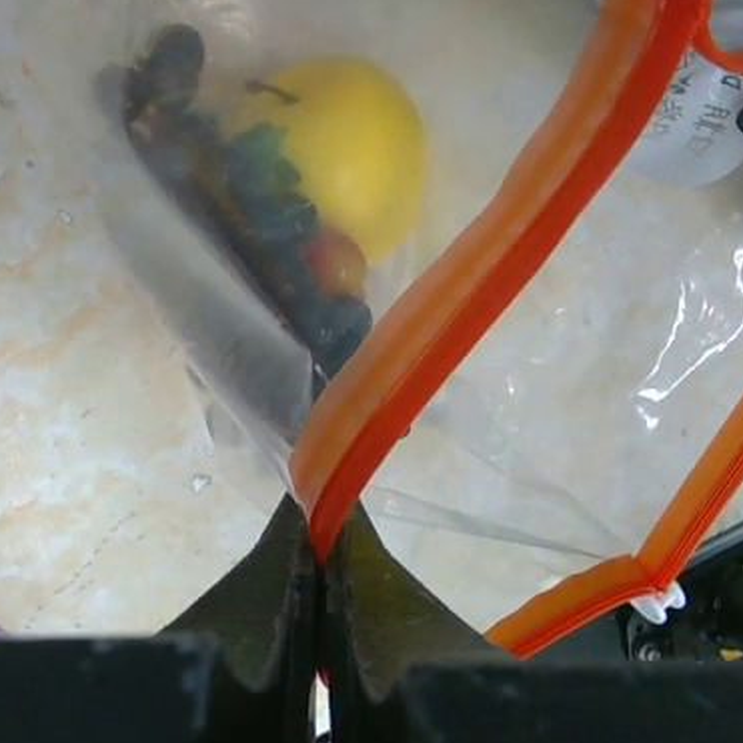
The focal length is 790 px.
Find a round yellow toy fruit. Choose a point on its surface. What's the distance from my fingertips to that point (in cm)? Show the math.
Where the fingertips would meet: pixel (325, 506), depth ~ 14.9 cm
Round yellow toy fruit: pixel (347, 123), depth ~ 32.8 cm
Ahead = object depth - fingertip depth = 32.8 - 14.9 = 17.9 cm
Right of the fingertips ~ 1.0 cm
Down from the fingertips ~ -13.8 cm
Total distance = sqrt(ahead**2 + right**2 + down**2) = sqrt(17.9**2 + 1.0**2 + (-13.8)**2) = 22.6 cm
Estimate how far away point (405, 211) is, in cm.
35.8
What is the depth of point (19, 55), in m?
0.29
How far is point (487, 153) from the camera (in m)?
0.39
